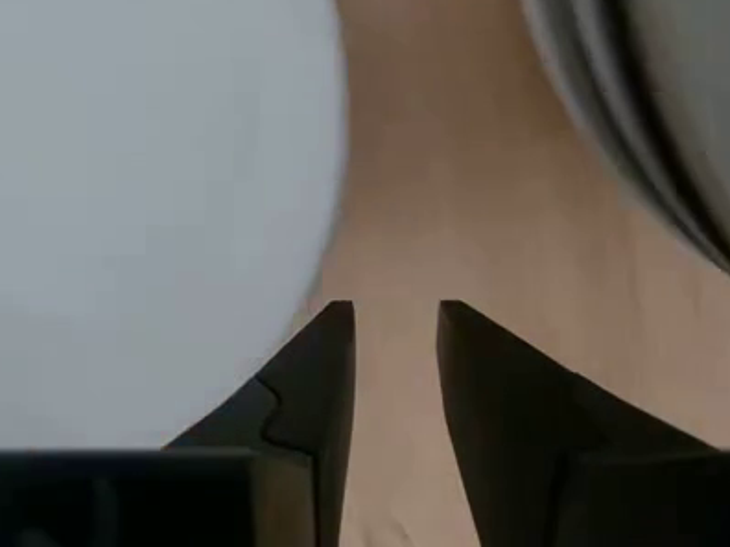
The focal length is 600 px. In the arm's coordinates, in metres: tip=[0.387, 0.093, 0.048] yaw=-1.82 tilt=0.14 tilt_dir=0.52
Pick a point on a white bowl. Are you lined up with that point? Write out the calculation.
White bowl: pixel (39, 144)
Spot straight below the gripper: (407, 237)
Error right in the picture ≈ -0.099 m
Error up in the picture ≈ 0.024 m
Picture right, in the arm's axes = (cos(yaw), sin(yaw)) = (cos(-1.82), sin(-1.82)) = (-0.247, -0.969)
Picture up, in the arm's axes = (-sin(yaw), cos(yaw)) = (0.969, -0.247)
Move = error right · picture right + error up · picture up = -0.099 · (-0.247, -0.969) + 0.024 · (0.969, -0.247) = (0.048, 0.090) m
New position = tip + move = (0.387, 0.093) + (0.048, 0.090) = (0.435, 0.183) m
Distance to move = √(0.048² + 0.090²) = 0.102 m
Lined up (within 0.02 m)? 0.102 ≥ 0.02, so no
